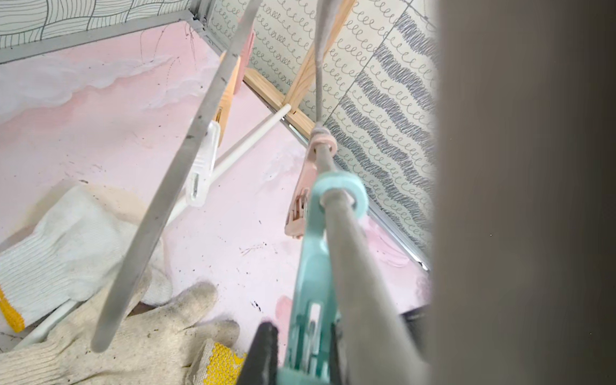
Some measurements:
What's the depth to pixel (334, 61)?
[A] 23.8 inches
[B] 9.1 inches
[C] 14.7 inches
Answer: [A] 23.8 inches
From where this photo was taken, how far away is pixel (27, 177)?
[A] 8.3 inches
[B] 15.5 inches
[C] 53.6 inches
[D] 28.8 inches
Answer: [B] 15.5 inches
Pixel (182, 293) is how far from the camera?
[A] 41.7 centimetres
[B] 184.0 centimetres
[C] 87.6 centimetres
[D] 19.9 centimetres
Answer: [A] 41.7 centimetres
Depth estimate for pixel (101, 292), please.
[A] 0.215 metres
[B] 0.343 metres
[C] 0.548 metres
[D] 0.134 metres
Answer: [B] 0.343 metres
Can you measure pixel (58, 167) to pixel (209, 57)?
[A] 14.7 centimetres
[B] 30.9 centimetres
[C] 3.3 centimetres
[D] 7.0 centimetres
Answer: [B] 30.9 centimetres
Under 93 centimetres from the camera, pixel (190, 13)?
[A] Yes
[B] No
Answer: [A] Yes
